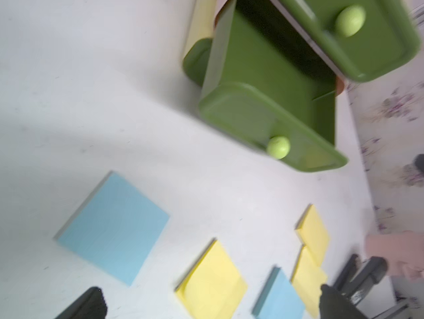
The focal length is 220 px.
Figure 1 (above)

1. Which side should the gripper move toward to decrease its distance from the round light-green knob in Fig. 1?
right
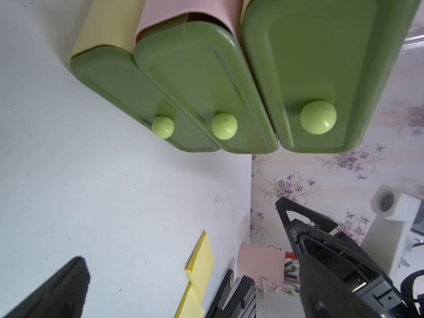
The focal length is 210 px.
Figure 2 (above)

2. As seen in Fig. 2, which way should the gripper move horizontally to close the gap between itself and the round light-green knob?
right
